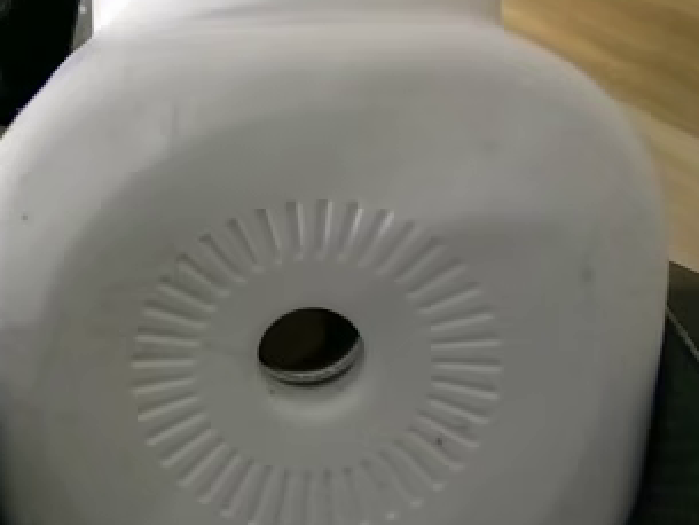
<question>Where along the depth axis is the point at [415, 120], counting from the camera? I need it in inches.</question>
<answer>3 inches</answer>
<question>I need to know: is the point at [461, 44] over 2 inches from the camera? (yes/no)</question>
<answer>yes</answer>
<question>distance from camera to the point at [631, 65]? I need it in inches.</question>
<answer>15 inches</answer>
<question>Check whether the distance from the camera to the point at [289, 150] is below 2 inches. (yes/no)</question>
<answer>no</answer>
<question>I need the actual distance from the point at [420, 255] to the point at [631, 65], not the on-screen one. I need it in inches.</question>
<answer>13 inches</answer>
